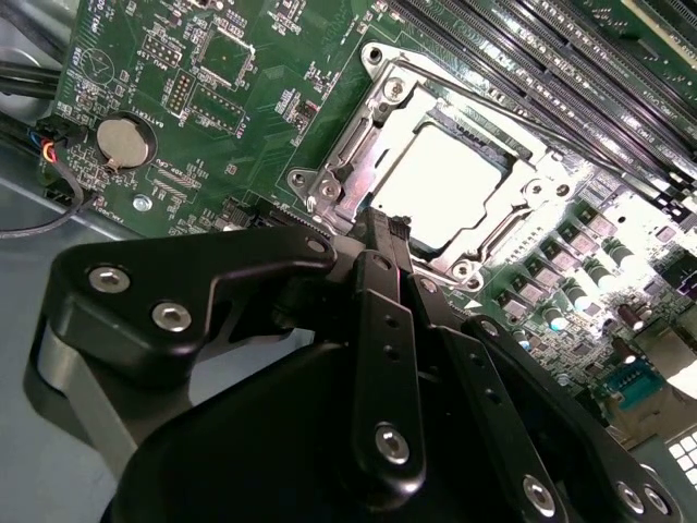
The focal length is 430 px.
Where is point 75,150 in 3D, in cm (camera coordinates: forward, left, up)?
(17.6, 11.2, 4.5)

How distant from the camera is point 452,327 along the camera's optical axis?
0.110 m

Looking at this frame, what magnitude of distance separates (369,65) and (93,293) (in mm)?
124

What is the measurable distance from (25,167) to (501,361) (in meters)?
0.206

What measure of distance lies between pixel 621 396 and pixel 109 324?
0.834ft

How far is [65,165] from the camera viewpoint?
0.538 feet

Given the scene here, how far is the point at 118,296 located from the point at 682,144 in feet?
0.646

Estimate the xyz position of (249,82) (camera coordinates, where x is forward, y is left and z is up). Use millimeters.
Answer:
(160, 36, 66)

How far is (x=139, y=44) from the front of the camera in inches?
6.09

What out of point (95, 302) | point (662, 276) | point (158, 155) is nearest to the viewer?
point (95, 302)

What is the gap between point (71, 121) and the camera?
169mm

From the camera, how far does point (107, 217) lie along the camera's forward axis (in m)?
0.192

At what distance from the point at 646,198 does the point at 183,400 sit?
7.38 inches

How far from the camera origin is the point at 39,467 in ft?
0.853

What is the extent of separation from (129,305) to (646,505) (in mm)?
96

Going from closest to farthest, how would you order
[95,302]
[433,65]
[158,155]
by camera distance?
1. [95,302]
2. [433,65]
3. [158,155]

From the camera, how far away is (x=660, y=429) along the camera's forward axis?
20.9 centimetres

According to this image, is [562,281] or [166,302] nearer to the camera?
[166,302]

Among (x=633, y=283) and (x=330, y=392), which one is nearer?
(x=330, y=392)

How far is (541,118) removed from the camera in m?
0.162

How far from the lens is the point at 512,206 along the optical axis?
0.180 meters

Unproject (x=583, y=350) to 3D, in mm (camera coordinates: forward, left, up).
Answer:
(222, -122, -47)

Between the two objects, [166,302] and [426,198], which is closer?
[166,302]
